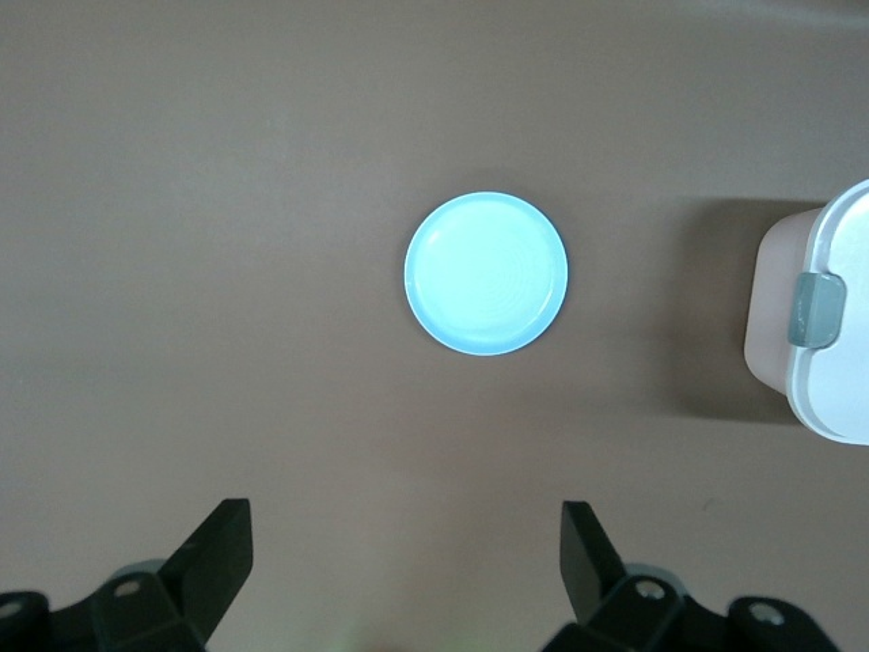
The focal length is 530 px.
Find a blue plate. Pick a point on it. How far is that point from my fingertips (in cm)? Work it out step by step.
Where the fingertips would meet: at (405, 530), depth ≈ 16.4 cm
Blue plate: at (486, 261), depth ≈ 60.7 cm
Forward = object depth - fingertip depth = 60.7 - 16.4 = 44.3 cm
Right of the fingertips ≈ 6.6 cm
Down from the fingertips ≈ -14.3 cm
Total distance = sqrt(forward^2 + right^2 + down^2) = sqrt(44.3^2 + 6.6^2 + (-14.3)^2) = 47.0 cm
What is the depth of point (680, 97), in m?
0.578
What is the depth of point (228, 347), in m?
0.650
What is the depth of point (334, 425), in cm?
65.7
